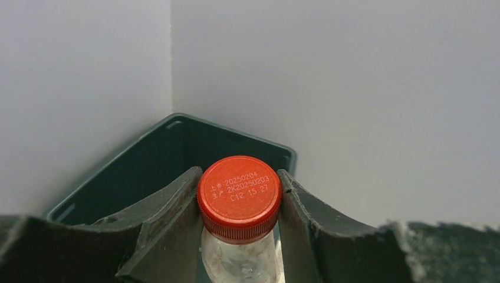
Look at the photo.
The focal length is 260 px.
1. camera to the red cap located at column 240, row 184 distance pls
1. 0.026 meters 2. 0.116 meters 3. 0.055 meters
2.
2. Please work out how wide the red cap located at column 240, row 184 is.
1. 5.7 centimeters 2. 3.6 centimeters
2.
